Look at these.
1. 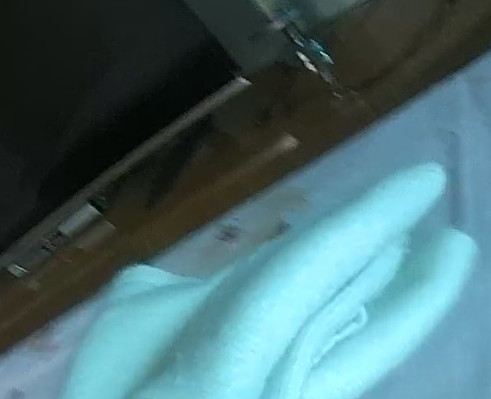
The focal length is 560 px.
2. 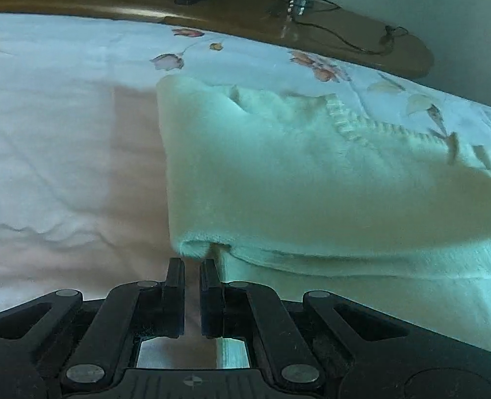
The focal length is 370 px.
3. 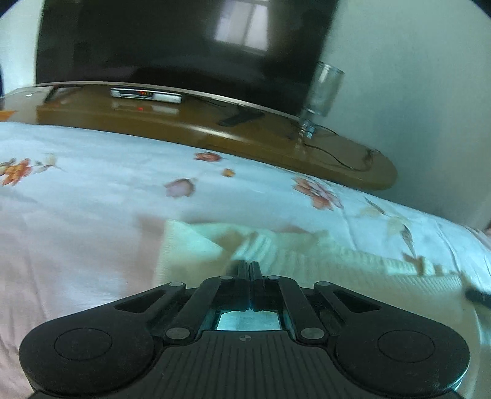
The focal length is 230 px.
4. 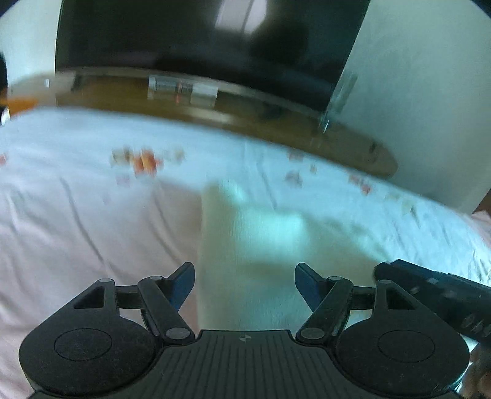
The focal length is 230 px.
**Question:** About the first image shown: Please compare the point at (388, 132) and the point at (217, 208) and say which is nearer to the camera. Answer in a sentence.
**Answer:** Between the point at (388, 132) and the point at (217, 208), the one that comes first in depth is the point at (388, 132).

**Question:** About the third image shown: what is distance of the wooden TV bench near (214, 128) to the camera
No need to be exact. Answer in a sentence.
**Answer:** The estimated depth of the wooden TV bench near (214, 128) from the camera is 60 cm.

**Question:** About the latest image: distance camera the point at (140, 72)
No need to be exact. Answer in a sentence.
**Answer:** The estimated depth of the point at (140, 72) from the camera is 66 cm.

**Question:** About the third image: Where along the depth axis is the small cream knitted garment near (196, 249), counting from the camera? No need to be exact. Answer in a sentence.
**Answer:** The range from the camera to the small cream knitted garment near (196, 249) is 16 cm.

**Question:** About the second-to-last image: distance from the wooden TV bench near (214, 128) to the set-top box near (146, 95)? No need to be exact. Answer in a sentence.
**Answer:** The distance from the wooden TV bench near (214, 128) to the set-top box near (146, 95) is 32 cm.

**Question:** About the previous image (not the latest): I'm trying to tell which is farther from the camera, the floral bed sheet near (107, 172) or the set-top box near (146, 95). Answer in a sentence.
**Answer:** Of the floral bed sheet near (107, 172) and the set-top box near (146, 95), the one farther from the camera is the set-top box.

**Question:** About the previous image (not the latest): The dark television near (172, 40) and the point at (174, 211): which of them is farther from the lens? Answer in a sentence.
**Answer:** From the camera's viewpoint, the farther of the dark television near (172, 40) and the point at (174, 211) is the dark television near (172, 40).

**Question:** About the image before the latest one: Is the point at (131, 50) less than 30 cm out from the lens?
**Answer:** no

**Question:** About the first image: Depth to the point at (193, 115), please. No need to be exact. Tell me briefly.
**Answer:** The depth of the point at (193, 115) is 88 cm.

